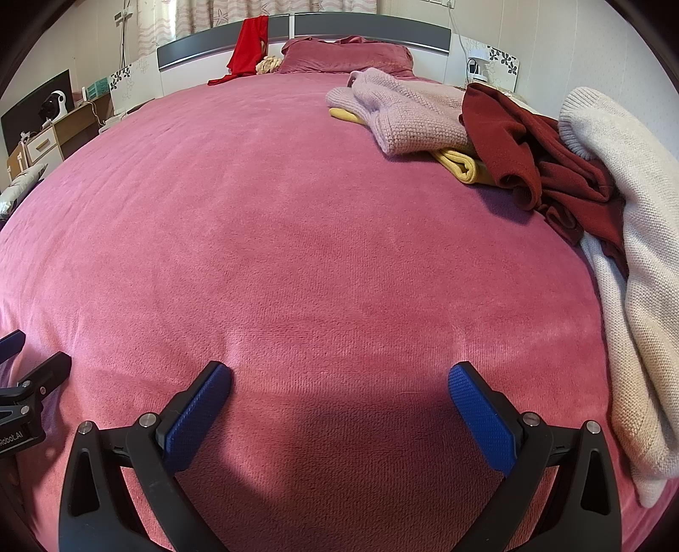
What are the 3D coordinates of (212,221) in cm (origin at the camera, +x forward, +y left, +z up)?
(15.5, 8.3, 4.2)

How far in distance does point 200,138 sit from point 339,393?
13.44 inches

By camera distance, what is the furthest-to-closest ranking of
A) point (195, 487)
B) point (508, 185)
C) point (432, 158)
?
point (432, 158) → point (508, 185) → point (195, 487)

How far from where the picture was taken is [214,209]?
164 millimetres

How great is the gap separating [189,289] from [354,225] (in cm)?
9.9

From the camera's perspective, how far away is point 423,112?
0.193 m

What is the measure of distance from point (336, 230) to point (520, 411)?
0.134m

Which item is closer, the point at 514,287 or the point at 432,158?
the point at 514,287

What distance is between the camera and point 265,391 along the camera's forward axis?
9.5 cm

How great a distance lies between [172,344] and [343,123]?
286 mm

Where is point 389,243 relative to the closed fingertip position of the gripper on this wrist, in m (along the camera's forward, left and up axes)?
(0.014, -0.027, 0.061)

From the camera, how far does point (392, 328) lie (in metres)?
0.112

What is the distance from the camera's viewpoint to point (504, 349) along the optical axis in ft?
0.344

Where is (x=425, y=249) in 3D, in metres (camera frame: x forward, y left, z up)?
(0.141, -0.048, 0.021)

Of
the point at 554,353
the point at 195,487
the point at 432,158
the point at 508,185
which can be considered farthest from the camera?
the point at 432,158

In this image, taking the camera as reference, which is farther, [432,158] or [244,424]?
[432,158]

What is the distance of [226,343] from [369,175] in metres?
0.154

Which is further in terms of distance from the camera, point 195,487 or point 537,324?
point 537,324

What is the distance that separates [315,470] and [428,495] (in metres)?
0.043

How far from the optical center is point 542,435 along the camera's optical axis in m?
0.053

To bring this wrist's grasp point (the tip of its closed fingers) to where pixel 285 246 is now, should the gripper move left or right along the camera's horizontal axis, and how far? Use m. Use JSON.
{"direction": "left", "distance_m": 0.030}

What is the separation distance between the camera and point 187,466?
60 mm

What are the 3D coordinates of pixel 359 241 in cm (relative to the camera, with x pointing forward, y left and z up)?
(14.3, -1.1, 2.5)

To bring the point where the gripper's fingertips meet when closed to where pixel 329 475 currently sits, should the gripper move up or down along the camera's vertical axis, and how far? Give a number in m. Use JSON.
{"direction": "down", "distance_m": 0.031}

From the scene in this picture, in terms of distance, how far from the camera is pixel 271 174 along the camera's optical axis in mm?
189

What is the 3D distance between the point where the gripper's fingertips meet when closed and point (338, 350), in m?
0.025

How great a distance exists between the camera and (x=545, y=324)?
11.1 cm
